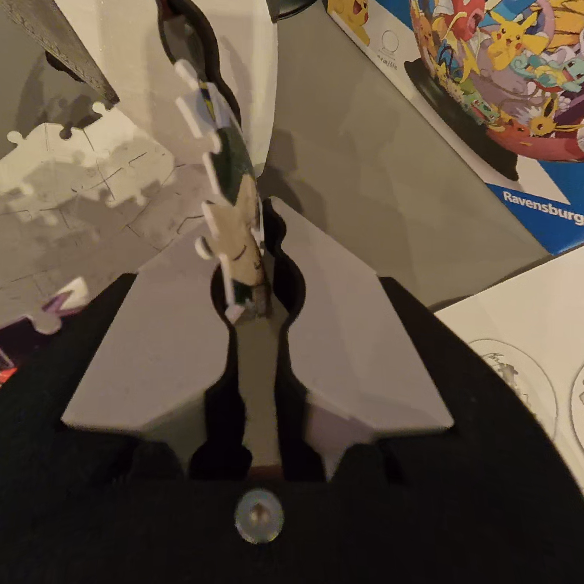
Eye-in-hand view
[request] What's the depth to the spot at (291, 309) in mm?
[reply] ~106 millimeters.
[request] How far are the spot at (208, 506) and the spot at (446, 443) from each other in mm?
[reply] ~37 millimeters.
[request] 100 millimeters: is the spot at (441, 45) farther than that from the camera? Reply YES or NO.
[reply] YES.
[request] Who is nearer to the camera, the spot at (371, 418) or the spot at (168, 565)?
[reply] The spot at (168, 565).
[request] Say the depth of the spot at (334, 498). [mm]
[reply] ~56 millimeters.
